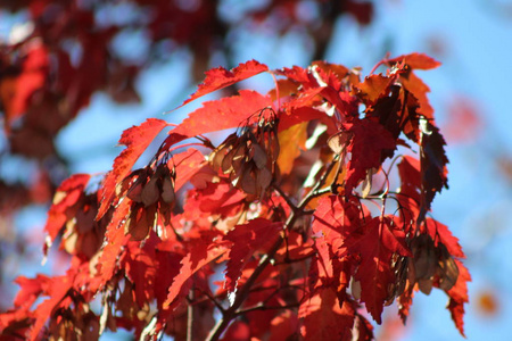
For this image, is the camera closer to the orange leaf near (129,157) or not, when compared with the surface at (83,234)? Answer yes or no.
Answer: Yes.
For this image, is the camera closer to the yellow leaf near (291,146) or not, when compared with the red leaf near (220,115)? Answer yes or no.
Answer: No.
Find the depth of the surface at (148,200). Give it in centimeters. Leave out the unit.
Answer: 46.8
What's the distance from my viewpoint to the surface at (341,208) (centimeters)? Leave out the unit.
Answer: 49.1
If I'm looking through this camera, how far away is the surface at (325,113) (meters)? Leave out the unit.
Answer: 0.522
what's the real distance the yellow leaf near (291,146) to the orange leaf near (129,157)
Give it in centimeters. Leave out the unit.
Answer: 14.2
